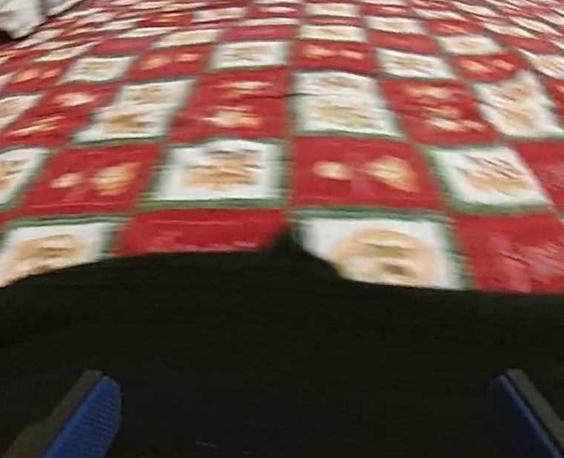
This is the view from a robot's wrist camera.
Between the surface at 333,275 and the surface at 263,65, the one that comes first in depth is the surface at 333,275.
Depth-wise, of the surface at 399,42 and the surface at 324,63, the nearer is the surface at 324,63.
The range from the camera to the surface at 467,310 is 19 cm.
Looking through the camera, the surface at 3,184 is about 31 cm away.
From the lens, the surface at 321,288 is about 20 cm away.
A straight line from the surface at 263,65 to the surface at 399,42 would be 22 cm long.
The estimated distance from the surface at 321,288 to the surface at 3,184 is 27 cm.
